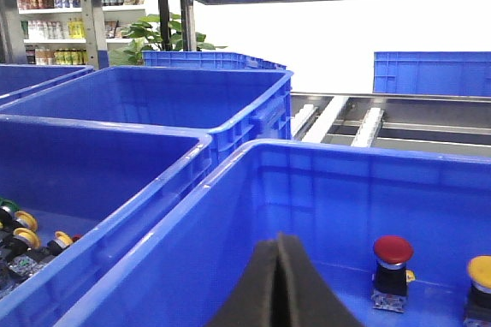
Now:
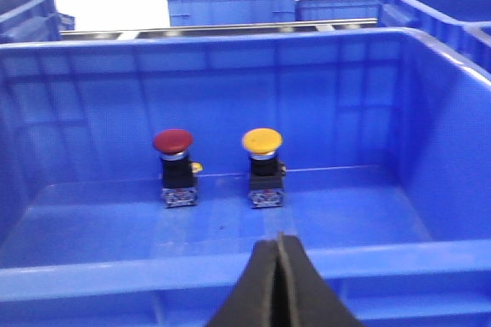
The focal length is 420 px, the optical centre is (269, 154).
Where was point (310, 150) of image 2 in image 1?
out of view
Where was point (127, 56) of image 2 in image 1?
[362, 163]
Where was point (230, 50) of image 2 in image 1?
[467, 171]
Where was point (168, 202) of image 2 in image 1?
[377, 304]
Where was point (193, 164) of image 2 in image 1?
[407, 272]
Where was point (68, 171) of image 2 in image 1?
hidden
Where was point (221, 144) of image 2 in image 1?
[436, 254]
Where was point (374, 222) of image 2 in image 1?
out of view
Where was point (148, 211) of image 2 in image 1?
[356, 306]
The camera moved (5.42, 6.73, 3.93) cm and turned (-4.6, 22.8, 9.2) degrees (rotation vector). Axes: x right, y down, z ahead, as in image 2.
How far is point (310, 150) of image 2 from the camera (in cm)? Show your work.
Match in image 1: out of view, so can't triangulate
Depth: about 48.7 cm
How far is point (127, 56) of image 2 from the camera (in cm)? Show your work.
Match in image 1: (362, 163)
Lens distortion: small
Without the rotation = (362, 163) rotated by (4.6, -22.8, -9.2) degrees = (191, 128)
Shift in y = 128 - 56 = 72 px
Pixels from centre = 128 - 154 = -26 px
Depth = (focal length * move down - pixels from centre * move ahead) / shift = (420 * 6.73 - (-26) * 3.93) / 72 = (2826.6 - (-102.18)) / 72 = 2928.78 / 72 = 40.7 cm
